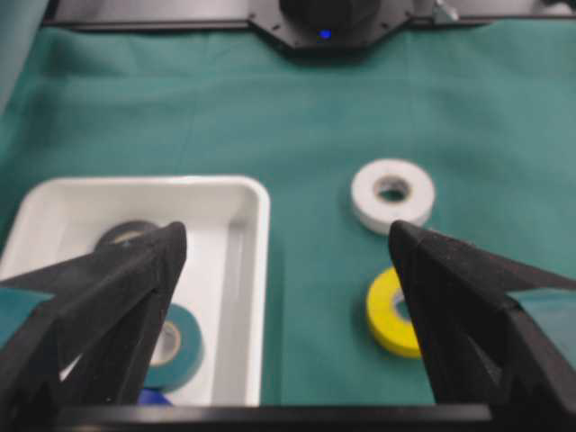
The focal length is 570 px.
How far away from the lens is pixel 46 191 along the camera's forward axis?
0.521 m

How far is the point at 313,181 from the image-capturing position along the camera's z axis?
0.569m

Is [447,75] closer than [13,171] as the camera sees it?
No

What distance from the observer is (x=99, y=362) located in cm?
13.0

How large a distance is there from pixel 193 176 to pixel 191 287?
0.421 feet

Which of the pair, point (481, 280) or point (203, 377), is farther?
point (203, 377)

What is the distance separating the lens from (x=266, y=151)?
59.5 centimetres

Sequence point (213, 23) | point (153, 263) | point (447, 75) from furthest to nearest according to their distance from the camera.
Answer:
point (213, 23) > point (447, 75) > point (153, 263)

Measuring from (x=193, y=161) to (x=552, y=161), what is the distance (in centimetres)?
36.1

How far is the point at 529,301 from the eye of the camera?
98 millimetres

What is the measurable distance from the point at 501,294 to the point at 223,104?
0.563m

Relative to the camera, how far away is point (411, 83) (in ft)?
2.119

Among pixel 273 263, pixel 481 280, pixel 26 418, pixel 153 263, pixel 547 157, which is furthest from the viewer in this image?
pixel 547 157

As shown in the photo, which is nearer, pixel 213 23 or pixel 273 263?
pixel 273 263

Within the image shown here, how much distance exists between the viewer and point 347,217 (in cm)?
54.1

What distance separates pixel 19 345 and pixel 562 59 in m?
0.704

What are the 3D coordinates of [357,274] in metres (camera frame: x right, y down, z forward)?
(0.068, 0.055, 0.505)

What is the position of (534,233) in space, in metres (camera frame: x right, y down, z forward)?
(0.231, 0.020, 0.520)

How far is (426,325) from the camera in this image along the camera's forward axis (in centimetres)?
13.8

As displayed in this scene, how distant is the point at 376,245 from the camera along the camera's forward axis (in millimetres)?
522

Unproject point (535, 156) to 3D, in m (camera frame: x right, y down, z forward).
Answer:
(0.257, -0.056, 0.575)

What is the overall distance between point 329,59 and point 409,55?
0.093 m

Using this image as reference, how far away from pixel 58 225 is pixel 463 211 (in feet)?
1.251
